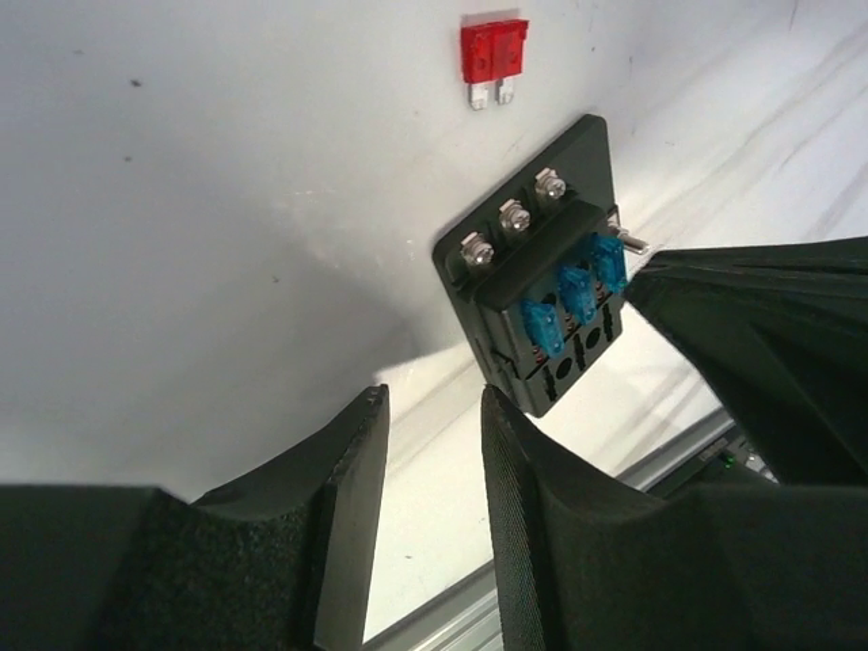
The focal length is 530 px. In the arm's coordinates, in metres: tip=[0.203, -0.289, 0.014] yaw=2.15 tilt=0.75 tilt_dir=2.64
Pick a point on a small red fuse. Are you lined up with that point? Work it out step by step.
Small red fuse: at (492, 46)
Spot straight below the gripper: (394, 378)
Offset right in the picture ~ 0.029 m
Offset up in the picture ~ 0.085 m
Picture right, in the arm's axes = (cos(yaw), sin(yaw)) = (cos(2.15), sin(2.15)) = (-0.547, 0.837)
Picture up, in the arm's axes = (-sin(yaw), cos(yaw)) = (-0.837, -0.547)
Move = offset right * picture right + offset up * picture up = 0.029 * (-0.547, 0.837) + 0.085 * (-0.837, -0.547) = (-0.087, -0.022) m
Goal = tip + move = (0.203, -0.289) + (-0.087, -0.022) = (0.116, -0.311) m
Length of the move = sqrt((-0.087)**2 + (-0.022)**2) = 0.090 m
Lined up (within 0.02 m)? 0.090 >= 0.02, so no
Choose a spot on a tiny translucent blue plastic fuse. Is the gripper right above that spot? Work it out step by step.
Tiny translucent blue plastic fuse: at (606, 250)
Spot straight below the gripper: (394, 378)
Offset right in the picture ~ 0.057 m
Offset up in the picture ~ 0.034 m
Picture right, in the arm's axes = (cos(yaw), sin(yaw)) = (cos(2.15), sin(2.15)) = (-0.547, 0.837)
Picture up, in the arm's axes = (-sin(yaw), cos(yaw)) = (-0.837, -0.547)
Move = offset right * picture right + offset up * picture up = 0.057 * (-0.547, 0.837) + 0.034 * (-0.837, -0.547) = (-0.060, 0.029) m
Goal = tip + move = (0.203, -0.289) + (-0.060, 0.029) = (0.143, -0.260) m
Length of the move = sqrt((-0.060)**2 + 0.029**2) = 0.067 m
Lined up (within 0.02 m)? 0.067 >= 0.02, so no
